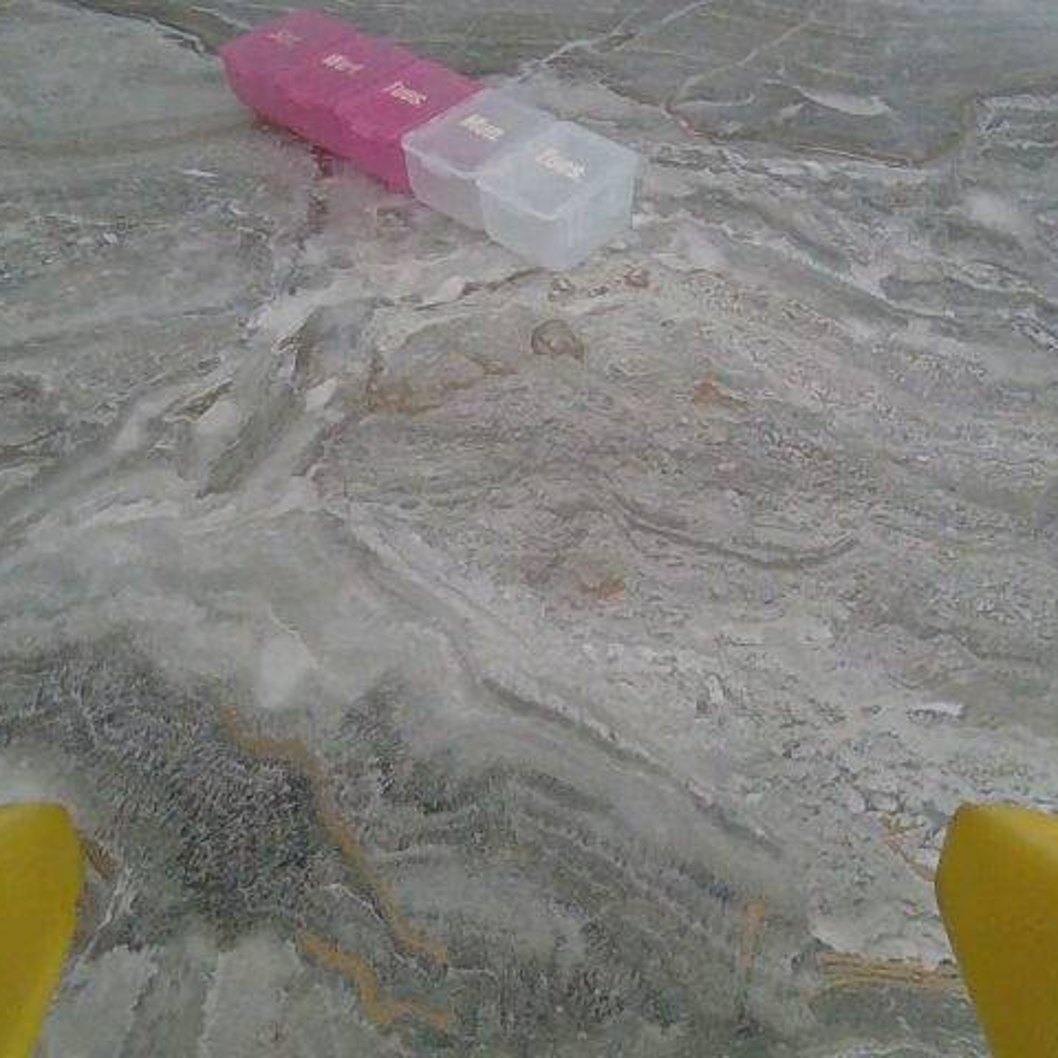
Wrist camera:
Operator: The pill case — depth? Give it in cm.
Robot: 24.2
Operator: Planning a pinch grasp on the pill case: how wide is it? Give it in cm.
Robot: 4.0
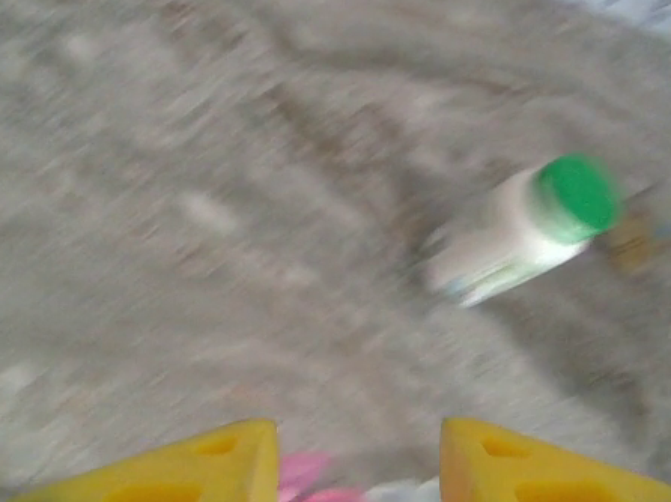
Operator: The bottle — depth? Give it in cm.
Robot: 27.6
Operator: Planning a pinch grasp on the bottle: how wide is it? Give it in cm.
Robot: 4.9
